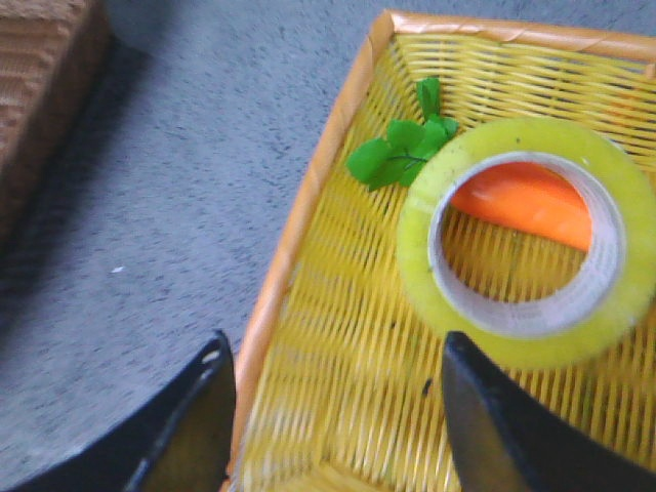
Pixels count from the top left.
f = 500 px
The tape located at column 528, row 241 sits 292 mm from the camera.
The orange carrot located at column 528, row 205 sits 266 mm from the camera.
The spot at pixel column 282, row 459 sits 240 mm from the camera.
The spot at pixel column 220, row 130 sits 373 mm from the camera.
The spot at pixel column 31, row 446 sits 303 mm from the camera.
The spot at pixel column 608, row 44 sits 267 mm from the camera.
